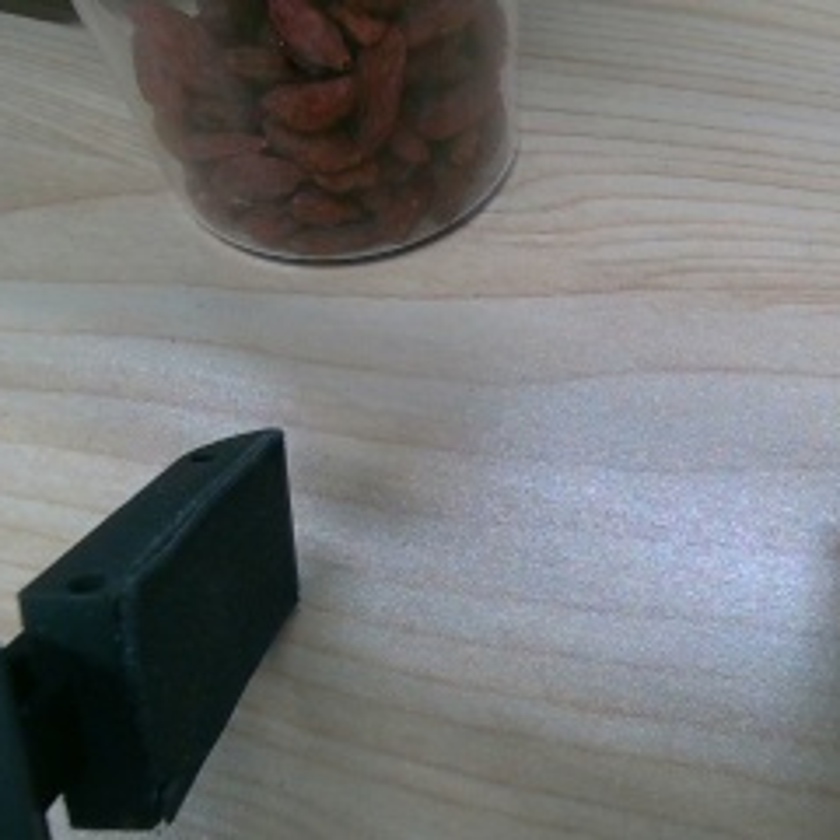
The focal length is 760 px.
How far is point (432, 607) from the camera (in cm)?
10.0
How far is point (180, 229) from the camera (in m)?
0.13
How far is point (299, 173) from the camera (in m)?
0.11
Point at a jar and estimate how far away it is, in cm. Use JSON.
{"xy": [323, 110], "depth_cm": 10.3}
